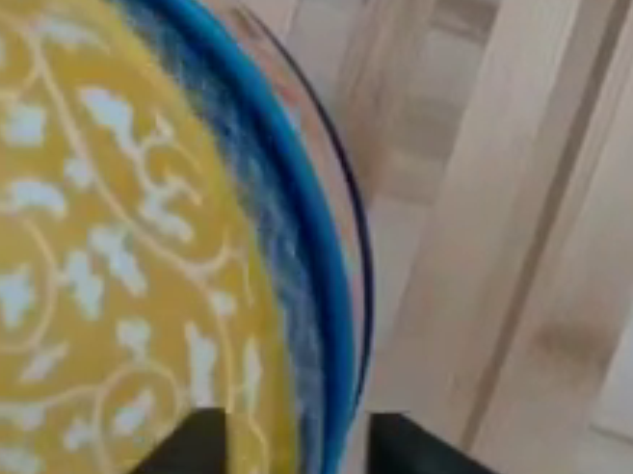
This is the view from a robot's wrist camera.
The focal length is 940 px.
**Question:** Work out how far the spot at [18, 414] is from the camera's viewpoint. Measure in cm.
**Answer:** It's about 15.2 cm away.

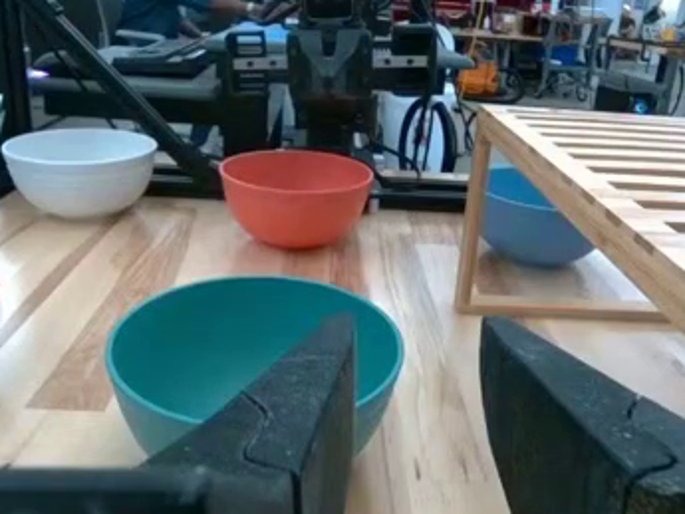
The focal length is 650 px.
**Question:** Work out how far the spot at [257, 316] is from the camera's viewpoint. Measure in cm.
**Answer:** It's about 39.1 cm away.

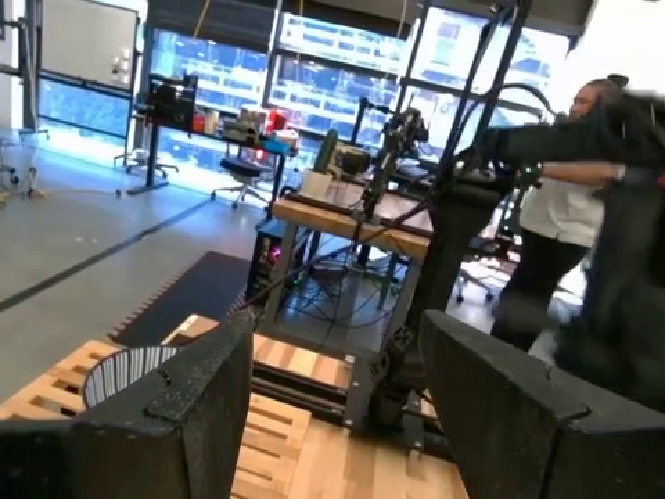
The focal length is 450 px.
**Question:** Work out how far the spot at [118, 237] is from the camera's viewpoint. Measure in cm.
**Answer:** It's about 330.3 cm away.

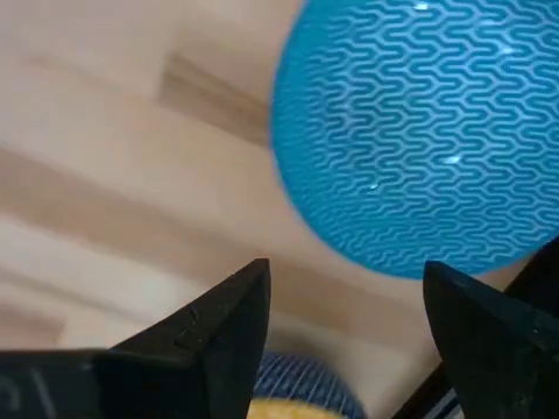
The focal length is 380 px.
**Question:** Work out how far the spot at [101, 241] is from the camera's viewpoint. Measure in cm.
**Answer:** It's about 20.3 cm away.

